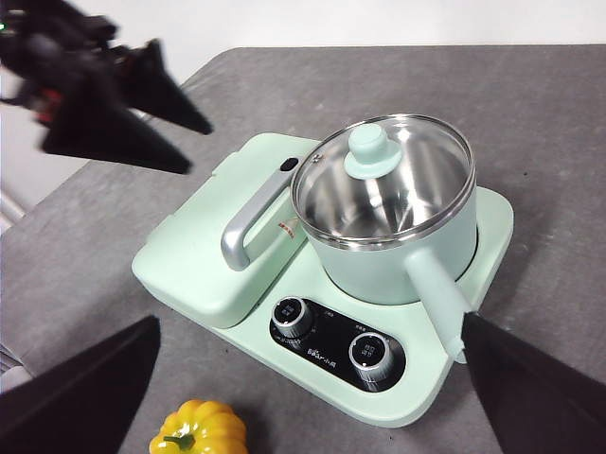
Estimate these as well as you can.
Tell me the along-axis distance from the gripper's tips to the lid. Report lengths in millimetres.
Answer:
around 234 mm
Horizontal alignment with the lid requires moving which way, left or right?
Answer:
right
